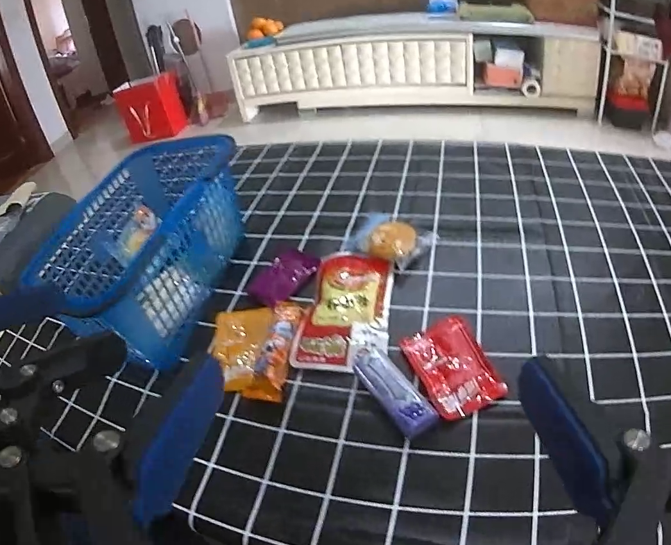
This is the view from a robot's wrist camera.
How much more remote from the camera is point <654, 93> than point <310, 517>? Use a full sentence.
The depth of point <654, 93> exceeds that of point <310, 517> by 90.1 centimetres.
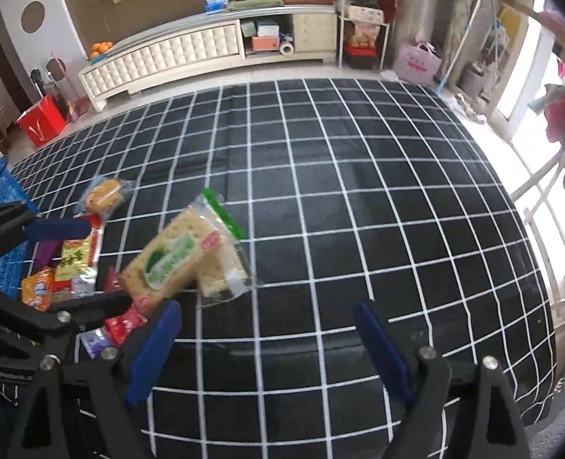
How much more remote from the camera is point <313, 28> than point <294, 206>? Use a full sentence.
The depth of point <313, 28> exceeds that of point <294, 206> by 85.1 centimetres.
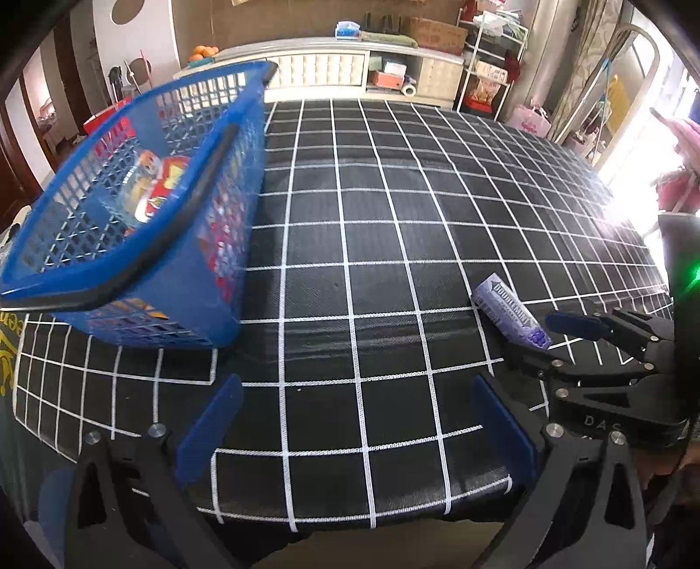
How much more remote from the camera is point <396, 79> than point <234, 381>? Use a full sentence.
The depth of point <396, 79> exceeds that of point <234, 381> by 110.2 centimetres.
